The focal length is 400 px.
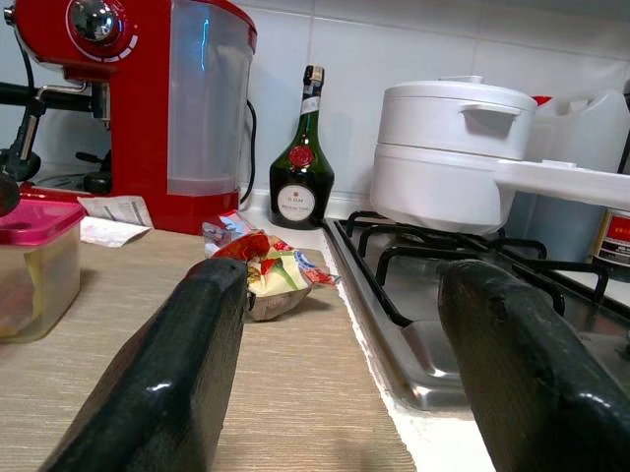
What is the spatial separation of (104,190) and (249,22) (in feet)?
0.918

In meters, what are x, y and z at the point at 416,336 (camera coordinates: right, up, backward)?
(0.069, -0.072, -0.263)

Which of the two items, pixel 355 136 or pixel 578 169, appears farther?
pixel 355 136

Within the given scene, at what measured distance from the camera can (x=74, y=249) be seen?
0.872ft

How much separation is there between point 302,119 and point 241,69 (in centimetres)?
12.4

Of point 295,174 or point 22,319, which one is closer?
point 22,319

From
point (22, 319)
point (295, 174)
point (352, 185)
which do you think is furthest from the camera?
point (352, 185)

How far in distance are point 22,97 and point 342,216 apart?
49.3 centimetres

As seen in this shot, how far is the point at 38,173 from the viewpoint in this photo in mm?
590

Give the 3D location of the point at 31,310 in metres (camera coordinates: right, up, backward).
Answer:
(-0.158, -0.046, -0.222)

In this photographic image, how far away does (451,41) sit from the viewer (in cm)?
68.4

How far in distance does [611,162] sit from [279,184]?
47.1cm

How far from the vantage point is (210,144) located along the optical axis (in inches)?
19.29

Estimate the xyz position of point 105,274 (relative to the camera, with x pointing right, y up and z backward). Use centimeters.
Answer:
(-17.6, -3.9, -33.5)

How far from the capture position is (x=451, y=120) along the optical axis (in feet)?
1.502

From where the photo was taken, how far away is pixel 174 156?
0.470 metres

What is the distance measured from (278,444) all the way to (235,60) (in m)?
0.455

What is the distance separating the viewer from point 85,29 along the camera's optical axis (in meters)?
0.422

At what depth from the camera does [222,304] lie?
2.92 inches

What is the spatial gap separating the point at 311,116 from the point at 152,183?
258mm

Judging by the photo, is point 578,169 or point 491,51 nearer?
point 578,169

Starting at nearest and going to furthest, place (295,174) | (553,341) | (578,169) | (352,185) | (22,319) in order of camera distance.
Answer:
(553,341) < (22,319) < (578,169) < (295,174) < (352,185)

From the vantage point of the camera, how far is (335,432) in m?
0.184
